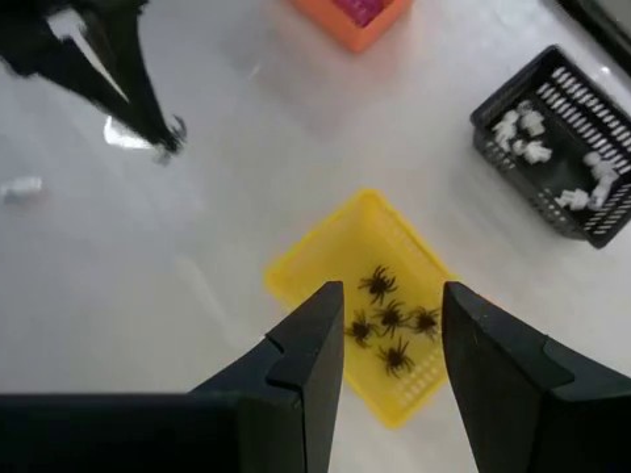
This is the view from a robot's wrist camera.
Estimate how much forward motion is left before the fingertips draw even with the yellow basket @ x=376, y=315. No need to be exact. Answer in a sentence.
The fingertips would come level with the yellow basket @ x=376, y=315 after a forward move of 23 cm.

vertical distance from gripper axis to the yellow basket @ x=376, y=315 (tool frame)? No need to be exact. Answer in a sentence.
The up/down move of the end effector in its own frame that lines it up with the yellow basket @ x=376, y=315 is 14 cm down.

